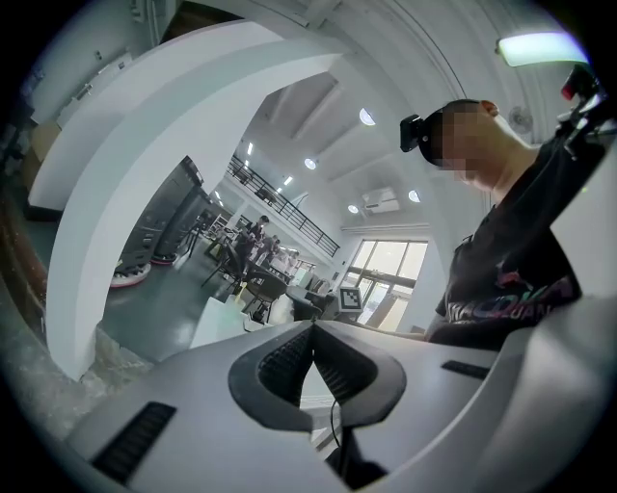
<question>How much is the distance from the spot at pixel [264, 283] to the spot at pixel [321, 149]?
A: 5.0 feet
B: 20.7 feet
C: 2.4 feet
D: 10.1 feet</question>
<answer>B: 20.7 feet</answer>
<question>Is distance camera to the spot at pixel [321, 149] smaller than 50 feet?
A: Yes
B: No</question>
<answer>A: Yes</answer>
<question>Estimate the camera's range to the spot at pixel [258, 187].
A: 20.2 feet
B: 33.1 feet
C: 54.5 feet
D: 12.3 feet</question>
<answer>A: 20.2 feet</answer>
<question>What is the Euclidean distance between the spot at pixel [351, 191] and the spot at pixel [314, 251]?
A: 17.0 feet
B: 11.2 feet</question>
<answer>B: 11.2 feet</answer>
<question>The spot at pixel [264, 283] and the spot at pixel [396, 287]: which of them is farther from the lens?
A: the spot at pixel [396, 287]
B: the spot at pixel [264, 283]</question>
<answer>A: the spot at pixel [396, 287]</answer>
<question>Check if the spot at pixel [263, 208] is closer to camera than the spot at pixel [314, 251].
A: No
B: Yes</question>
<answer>B: Yes</answer>
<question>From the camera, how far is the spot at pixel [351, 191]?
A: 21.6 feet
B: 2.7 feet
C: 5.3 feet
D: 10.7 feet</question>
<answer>A: 21.6 feet</answer>
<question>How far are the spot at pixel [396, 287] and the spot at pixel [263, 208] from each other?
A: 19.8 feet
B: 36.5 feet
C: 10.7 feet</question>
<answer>A: 19.8 feet</answer>
